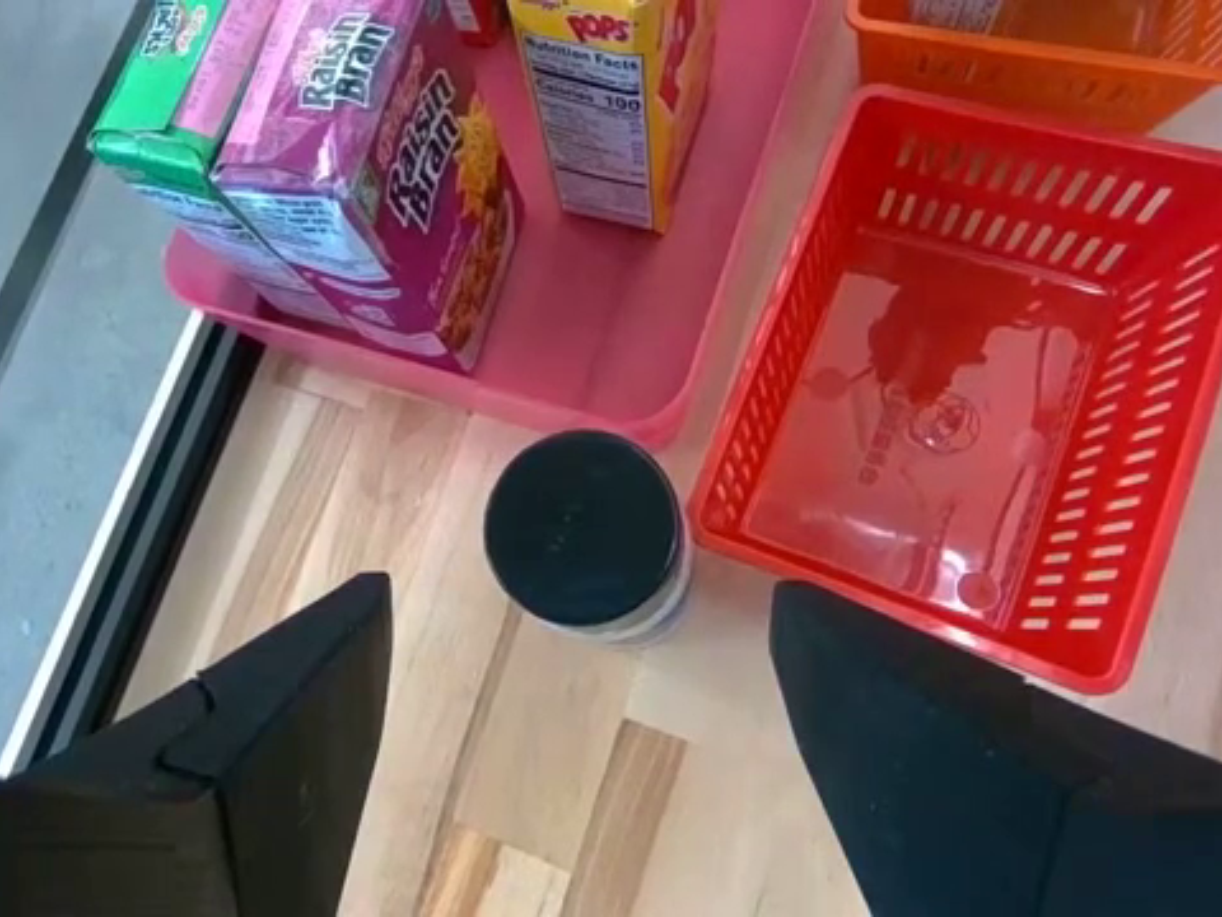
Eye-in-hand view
How wide should I open the fingers to get around the black-lidded jar near (x=584, y=531)?
[A] 6.8 centimeters
[B] 10.1 centimeters
[C] 14.9 centimeters
[D] 4.6 centimeters
[D] 4.6 centimeters
What's the depth to the black-lidded jar near (x=584, y=531)?
[A] 9.8 centimeters
[B] 18.3 centimeters
[C] 34.4 centimeters
[B] 18.3 centimeters
